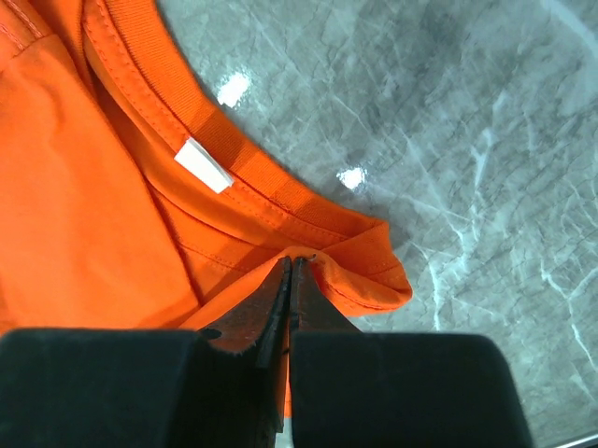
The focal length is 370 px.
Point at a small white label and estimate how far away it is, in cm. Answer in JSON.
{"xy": [193, 158], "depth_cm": 16.0}
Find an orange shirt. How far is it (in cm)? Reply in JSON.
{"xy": [117, 240], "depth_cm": 19.7}
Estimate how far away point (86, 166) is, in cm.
17.1
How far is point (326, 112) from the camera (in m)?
0.156
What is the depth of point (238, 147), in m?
0.165
